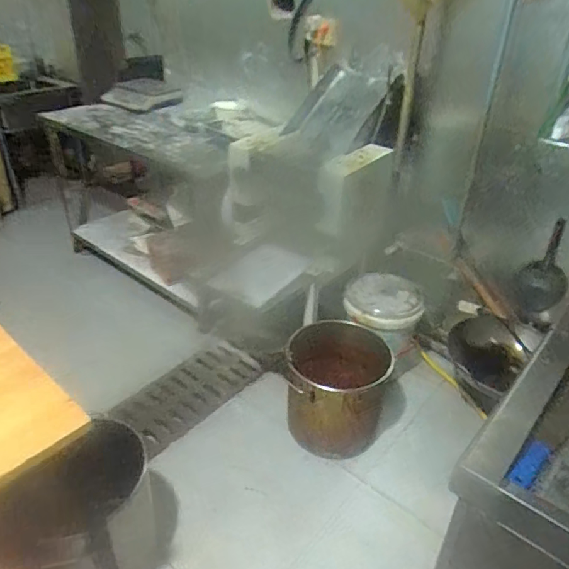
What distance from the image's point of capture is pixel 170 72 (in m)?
2.244

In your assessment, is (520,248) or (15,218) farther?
(15,218)

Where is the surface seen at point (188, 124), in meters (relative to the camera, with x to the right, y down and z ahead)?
(-0.435, -0.724, 2.195)

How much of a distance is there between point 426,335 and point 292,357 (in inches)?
27.34

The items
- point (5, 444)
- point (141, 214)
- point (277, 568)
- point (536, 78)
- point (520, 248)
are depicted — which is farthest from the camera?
point (141, 214)

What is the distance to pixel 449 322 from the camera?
205.4cm

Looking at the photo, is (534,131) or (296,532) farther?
(534,131)

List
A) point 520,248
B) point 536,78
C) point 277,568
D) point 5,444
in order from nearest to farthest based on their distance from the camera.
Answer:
point 5,444 → point 277,568 → point 536,78 → point 520,248

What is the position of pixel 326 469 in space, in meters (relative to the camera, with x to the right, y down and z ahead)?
(0.142, 0.618, 1.619)

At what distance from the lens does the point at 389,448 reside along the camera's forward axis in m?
1.709

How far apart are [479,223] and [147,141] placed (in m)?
1.407

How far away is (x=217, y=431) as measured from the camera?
1.742 metres

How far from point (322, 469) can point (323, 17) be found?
1.946 metres

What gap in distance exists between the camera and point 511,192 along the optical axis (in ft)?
6.062

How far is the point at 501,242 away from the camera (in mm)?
1930

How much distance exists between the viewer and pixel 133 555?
1358 mm

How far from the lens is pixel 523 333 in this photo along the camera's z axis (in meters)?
1.825

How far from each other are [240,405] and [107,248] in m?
1.092

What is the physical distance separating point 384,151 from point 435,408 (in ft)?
3.273

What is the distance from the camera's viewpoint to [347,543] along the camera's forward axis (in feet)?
4.593

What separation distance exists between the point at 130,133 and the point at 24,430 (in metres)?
1.460

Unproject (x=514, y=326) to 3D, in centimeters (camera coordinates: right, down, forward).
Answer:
(88.1, 16.3, 185.3)
